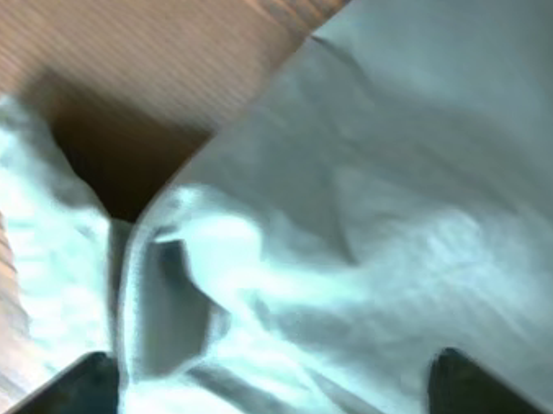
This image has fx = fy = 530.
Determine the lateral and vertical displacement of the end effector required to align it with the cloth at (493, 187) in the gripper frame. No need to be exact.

10 cm right, then 3 cm down

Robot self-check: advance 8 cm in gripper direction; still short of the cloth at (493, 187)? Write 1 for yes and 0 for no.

1

